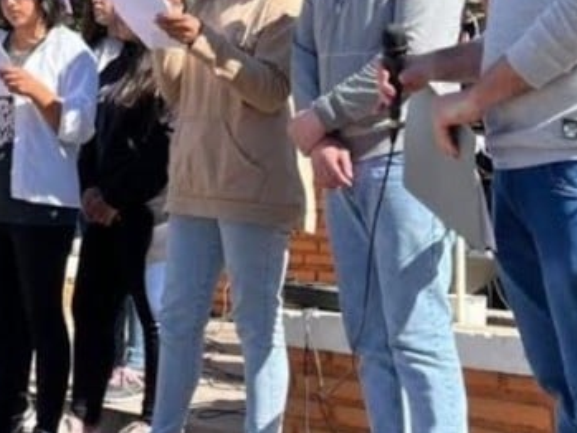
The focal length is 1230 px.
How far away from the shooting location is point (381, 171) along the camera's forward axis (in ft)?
11.3

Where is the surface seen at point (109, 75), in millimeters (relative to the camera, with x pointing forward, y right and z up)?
(5120, -747, 592)

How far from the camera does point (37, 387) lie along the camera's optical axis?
14.6 ft

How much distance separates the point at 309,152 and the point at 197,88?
0.70 metres

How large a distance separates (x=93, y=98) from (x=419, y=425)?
180 cm

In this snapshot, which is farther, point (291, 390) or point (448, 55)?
point (291, 390)

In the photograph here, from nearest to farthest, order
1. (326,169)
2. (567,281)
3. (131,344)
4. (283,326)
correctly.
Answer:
(567,281) < (326,169) < (283,326) < (131,344)

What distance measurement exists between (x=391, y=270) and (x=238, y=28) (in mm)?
1021

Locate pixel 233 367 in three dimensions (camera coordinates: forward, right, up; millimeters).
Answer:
(6441, -285, -774)

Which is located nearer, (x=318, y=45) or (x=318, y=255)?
(x=318, y=45)

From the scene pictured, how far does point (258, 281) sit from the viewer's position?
388 cm

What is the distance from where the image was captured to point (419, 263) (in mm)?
3415

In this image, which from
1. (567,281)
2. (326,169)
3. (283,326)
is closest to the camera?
(567,281)

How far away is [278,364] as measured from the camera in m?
3.97

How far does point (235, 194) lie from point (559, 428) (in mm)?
1200

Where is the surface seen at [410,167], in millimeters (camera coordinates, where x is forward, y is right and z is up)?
(3101, 299, 122)

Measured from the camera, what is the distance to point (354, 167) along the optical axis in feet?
11.5

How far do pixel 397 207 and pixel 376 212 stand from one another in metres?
0.07

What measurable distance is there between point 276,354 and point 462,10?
1221 millimetres

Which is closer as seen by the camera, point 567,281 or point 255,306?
point 567,281

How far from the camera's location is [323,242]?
23.2 ft

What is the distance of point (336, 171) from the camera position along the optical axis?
3359 mm

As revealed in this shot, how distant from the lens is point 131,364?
6.38 meters
